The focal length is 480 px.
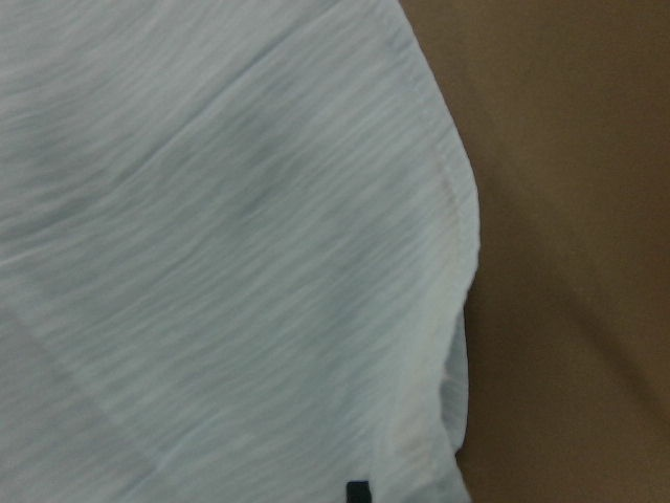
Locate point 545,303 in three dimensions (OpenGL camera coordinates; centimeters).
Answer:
(6.5, -1.6, -15.0)

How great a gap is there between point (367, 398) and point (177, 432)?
6.1 centimetres

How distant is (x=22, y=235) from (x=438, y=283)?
13.4 cm

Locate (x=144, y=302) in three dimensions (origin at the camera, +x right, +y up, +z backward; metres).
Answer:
(-0.061, -0.017, -0.155)

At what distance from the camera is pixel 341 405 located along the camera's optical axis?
152mm

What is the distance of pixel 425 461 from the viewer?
0.144m

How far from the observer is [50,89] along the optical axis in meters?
0.159

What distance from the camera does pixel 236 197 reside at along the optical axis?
15.5cm

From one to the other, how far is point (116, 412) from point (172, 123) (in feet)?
0.308

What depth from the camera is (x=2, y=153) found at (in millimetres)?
158

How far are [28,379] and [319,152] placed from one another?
0.118m

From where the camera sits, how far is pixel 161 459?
0.496 ft

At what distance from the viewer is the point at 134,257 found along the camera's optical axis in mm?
155

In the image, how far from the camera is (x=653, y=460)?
14.7 cm

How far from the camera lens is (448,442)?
0.482 feet

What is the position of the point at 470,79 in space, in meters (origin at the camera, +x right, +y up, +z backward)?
(0.042, 0.054, -0.153)

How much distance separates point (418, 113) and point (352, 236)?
1.75 inches

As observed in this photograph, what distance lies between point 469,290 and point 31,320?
0.139m
